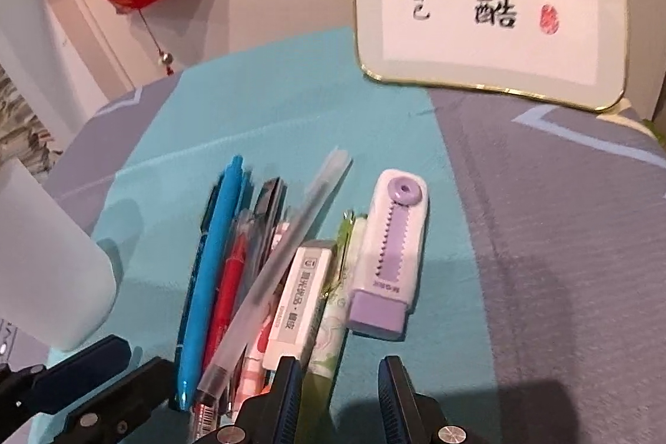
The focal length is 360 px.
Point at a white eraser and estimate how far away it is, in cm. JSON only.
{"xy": [297, 301], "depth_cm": 14.6}
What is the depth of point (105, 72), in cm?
51.5
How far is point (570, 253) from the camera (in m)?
0.138
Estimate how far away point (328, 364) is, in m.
0.133
